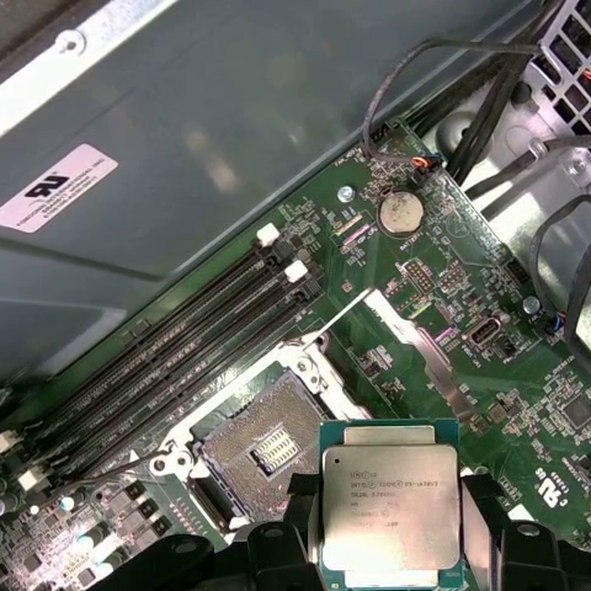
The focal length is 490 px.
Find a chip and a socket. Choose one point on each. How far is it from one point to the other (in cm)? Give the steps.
Chip: at (389, 511), depth ≈ 14.8 cm
Socket: at (270, 443), depth ≈ 22.3 cm
Offset in the image plane ≈ 5.1 cm
Depth offset = 22.3 - 14.8 = 7.5 cm
Total distance = √(offset in the image plane² + depth offset²) = √(5.1² + 7.5²) = 9.1 cm
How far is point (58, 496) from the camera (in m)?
0.217
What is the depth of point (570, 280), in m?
0.239
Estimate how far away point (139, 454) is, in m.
0.225
